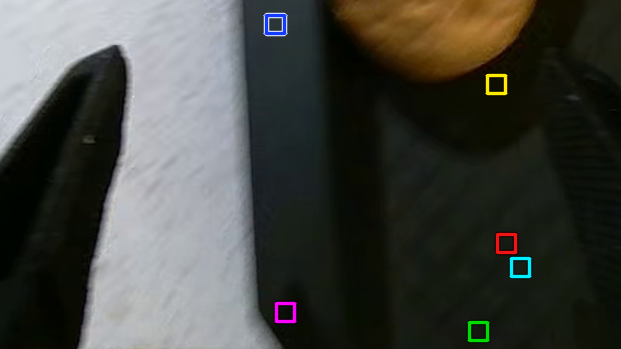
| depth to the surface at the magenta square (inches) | 8 |
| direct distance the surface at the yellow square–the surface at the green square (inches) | 3 |
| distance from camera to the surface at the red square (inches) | 9 |
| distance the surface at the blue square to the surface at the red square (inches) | 4 |
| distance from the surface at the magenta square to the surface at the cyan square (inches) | 3 |
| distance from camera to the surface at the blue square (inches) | 8 |
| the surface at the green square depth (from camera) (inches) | 9 |
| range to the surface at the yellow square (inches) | 9 |
